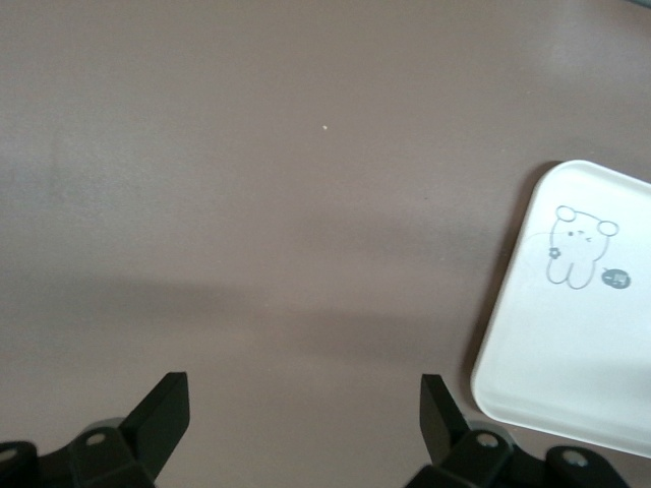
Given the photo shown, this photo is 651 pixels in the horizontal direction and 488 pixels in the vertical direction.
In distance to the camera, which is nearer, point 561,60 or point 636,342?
point 561,60

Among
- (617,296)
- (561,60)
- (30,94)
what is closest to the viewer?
(30,94)

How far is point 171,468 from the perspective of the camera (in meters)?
0.303

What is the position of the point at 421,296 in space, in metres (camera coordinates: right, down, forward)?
(0.074, 0.038, 0.313)

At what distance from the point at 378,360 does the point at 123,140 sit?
25.0 centimetres

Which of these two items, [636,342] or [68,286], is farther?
[636,342]

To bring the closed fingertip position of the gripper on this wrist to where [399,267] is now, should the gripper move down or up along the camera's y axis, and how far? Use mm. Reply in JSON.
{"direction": "up", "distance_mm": 47}

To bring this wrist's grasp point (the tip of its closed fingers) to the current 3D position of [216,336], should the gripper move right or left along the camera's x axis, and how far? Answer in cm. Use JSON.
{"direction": "left", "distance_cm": 7.4}

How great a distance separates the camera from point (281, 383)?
0.306 meters

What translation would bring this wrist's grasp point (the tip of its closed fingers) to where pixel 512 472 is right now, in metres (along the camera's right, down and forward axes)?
(0.056, -0.006, -0.067)

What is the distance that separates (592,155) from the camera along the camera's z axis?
0.319m

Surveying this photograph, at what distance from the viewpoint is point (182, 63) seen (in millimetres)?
273

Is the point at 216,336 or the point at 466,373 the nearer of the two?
the point at 216,336

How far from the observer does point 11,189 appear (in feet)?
0.879

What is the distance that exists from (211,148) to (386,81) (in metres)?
0.138

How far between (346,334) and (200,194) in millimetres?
152

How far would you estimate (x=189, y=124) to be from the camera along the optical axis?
27.8 cm

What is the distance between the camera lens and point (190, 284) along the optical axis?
0.290 meters

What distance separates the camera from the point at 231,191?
0.286 m

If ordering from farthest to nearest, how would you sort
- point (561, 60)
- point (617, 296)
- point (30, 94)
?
point (617, 296) → point (561, 60) → point (30, 94)

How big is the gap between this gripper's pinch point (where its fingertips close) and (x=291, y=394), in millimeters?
155

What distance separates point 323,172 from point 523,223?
165 millimetres

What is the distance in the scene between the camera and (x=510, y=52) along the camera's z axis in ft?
0.990

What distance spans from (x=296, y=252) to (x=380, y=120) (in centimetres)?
11.7

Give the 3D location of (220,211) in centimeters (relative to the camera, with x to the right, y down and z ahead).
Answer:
(-7.9, -2.7, 28.7)

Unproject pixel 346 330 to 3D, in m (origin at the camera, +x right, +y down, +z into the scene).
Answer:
(0.014, 0.065, 0.308)

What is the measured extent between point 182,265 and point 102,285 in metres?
0.058
